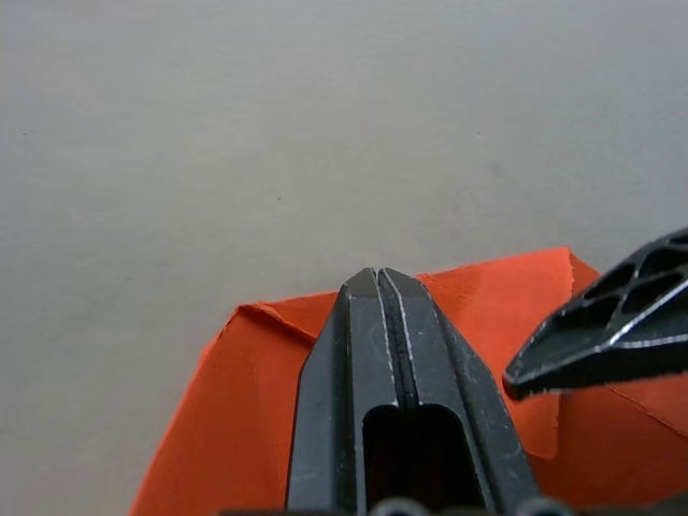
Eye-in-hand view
point <491, 192> z-depth: 14.7 cm
point <199, 346> z-depth: 9.2 cm
point <19, 253> z-depth: 9.2 cm
point <413, 129> z-depth: 15.0 cm
